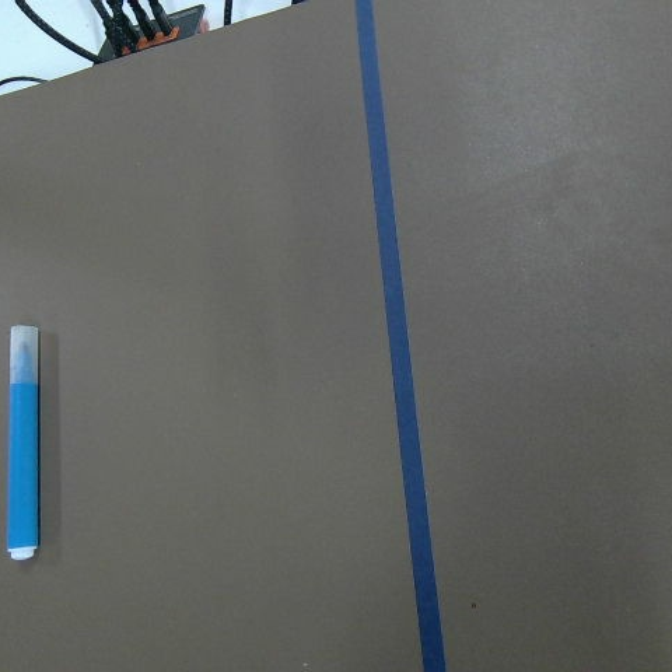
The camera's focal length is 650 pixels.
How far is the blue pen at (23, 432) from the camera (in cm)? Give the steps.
Actual size ~ 13.3 cm
Edge pixels: (23, 326), (23, 559)
Size in the image = 559 - 326 = 233 px
Distance = focal length * actual size / size in the image = 650 * 13.3 / 233 = 37.1 cm
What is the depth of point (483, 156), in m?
0.338
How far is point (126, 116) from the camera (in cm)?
41.4
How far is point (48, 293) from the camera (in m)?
0.402
